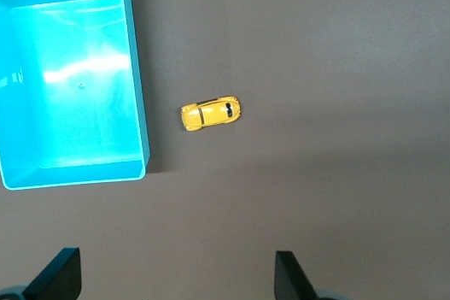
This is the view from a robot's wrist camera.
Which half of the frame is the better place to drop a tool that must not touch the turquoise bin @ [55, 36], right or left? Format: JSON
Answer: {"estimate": "right"}
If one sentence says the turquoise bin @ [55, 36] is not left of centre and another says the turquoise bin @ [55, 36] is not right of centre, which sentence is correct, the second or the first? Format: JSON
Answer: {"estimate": "the second"}
